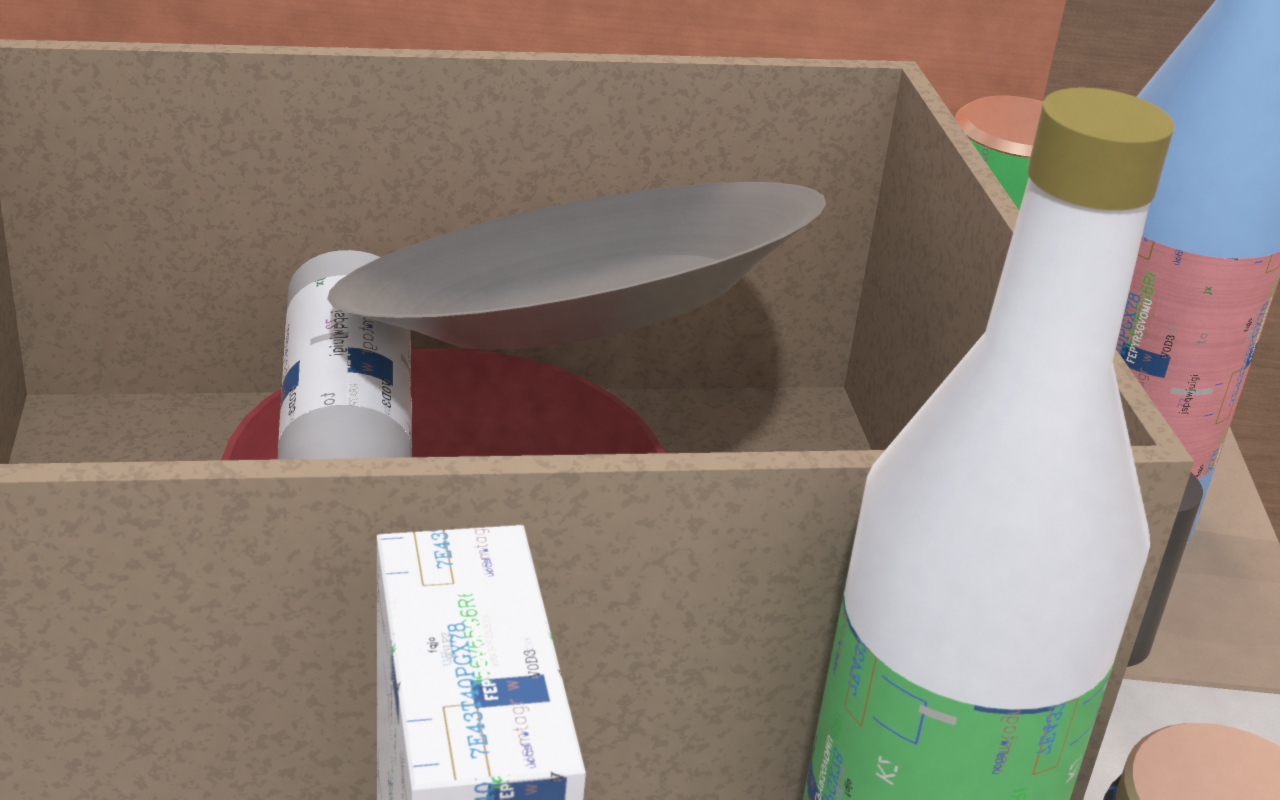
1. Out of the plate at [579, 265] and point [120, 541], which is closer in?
Point [120, 541]
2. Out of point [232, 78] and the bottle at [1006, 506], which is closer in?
The bottle at [1006, 506]
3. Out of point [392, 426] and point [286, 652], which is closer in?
Point [286, 652]
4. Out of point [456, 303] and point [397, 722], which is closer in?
Point [397, 722]
